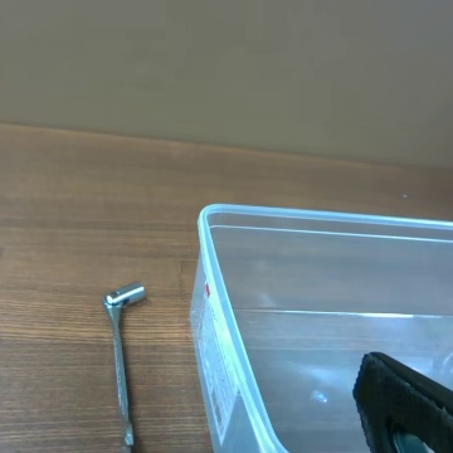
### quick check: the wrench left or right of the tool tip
Left.

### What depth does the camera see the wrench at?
Roughly 32.8 centimetres.

